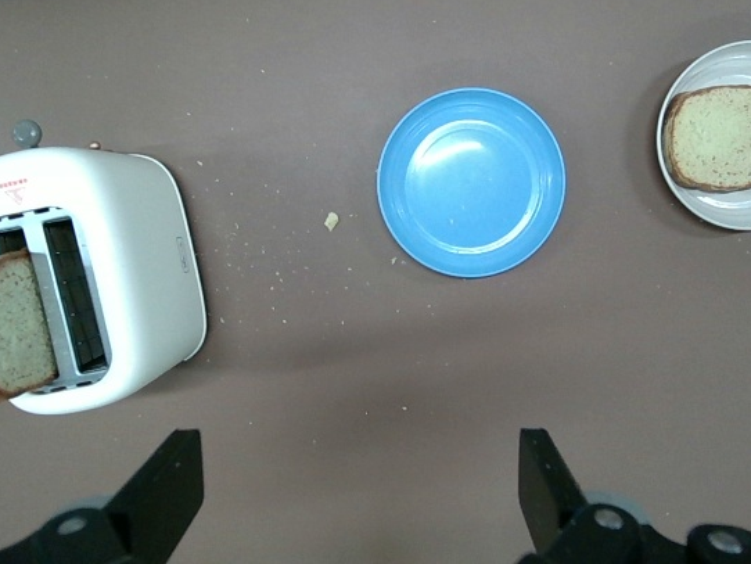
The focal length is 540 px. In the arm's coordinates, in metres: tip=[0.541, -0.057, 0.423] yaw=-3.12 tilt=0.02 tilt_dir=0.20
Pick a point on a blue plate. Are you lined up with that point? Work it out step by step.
Blue plate: at (470, 175)
Going straight down, the gripper lands at: (396, 257)
Gap right in the picture ≈ 0.083 m
Gap up in the picture ≈ 0.089 m
Picture right, in the arm's axes = (cos(yaw), sin(yaw)) = (cos(-3.12), sin(-3.12)) = (-1.000, -0.022)
Picture up, in the arm's axes = (-sin(yaw), cos(yaw)) = (0.022, -1.000)
Move = gap right × picture right + gap up × picture up = 0.083 × (-1.000, -0.022) + 0.089 × (0.022, -1.000) = (-0.081, -0.091) m
New position = tip + move = (0.541, -0.057) + (-0.081, -0.091) = (0.460, -0.148) m
Length of the move = √((-0.081)² + (-0.091)²) = 0.122 m
Lined up (within 0.02 m)? 0.122 ≥ 0.02, so no
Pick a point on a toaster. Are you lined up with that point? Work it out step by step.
Toaster: at (97, 216)
Going straight down, the gripper lands at: (396, 257)
Gap right in the picture ≈ -0.238 m
Gap up in the picture ≈ 0.059 m
Picture right, in the arm's axes = (cos(yaw), sin(yaw)) = (cos(-3.12), sin(-3.12)) = (-1.000, -0.022)
Picture up, in the arm's axes = (-sin(yaw), cos(yaw)) = (0.022, -1.000)
Move = gap right × picture right + gap up × picture up = -0.238 × (-1.000, -0.022) + 0.059 × (0.022, -1.000) = (0.239, -0.054) m
New position = tip + move = (0.541, -0.057) + (0.239, -0.054) = (0.780, -0.111) m
Length of the move = √(0.239² + (-0.054)²) = 0.245 m
Lined up (within 0.02 m)? 0.245 ≥ 0.02, so no
